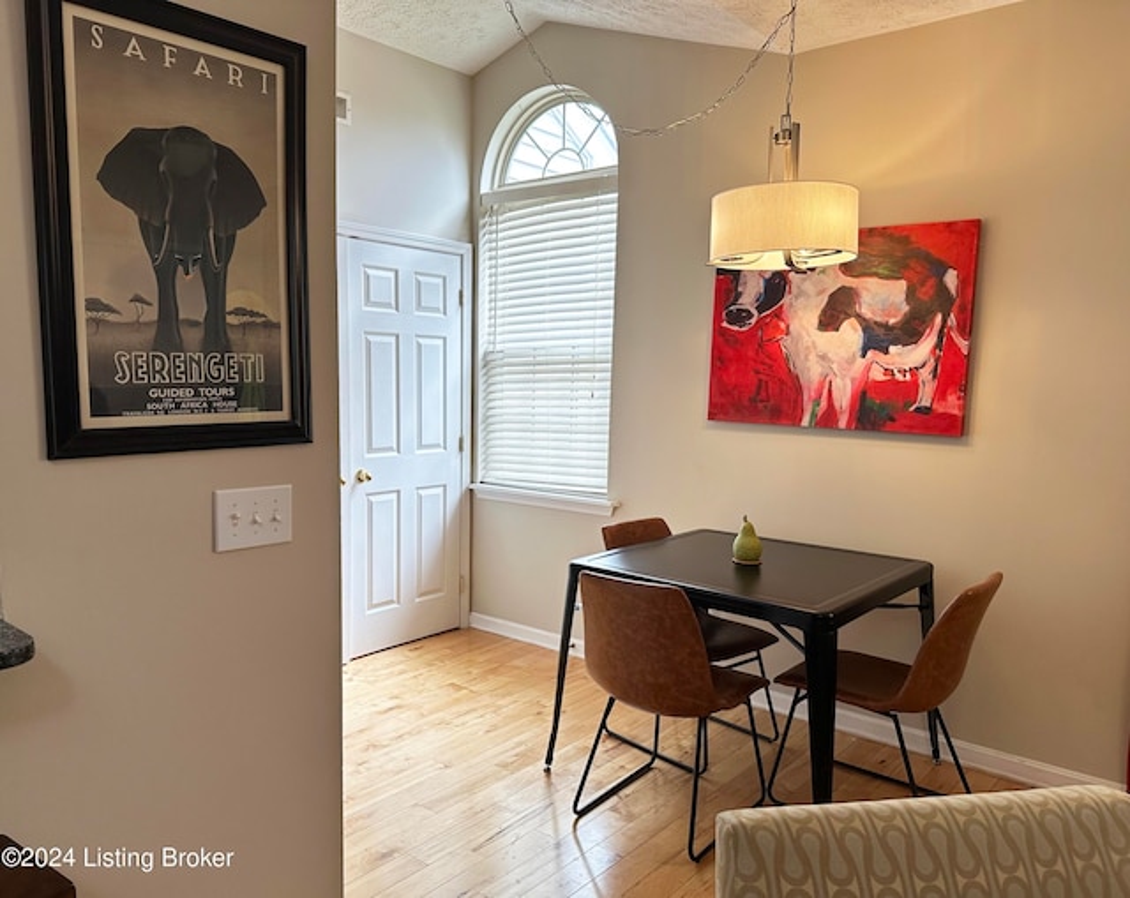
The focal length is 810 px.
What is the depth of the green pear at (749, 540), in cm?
283.0
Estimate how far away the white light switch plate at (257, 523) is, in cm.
161.5
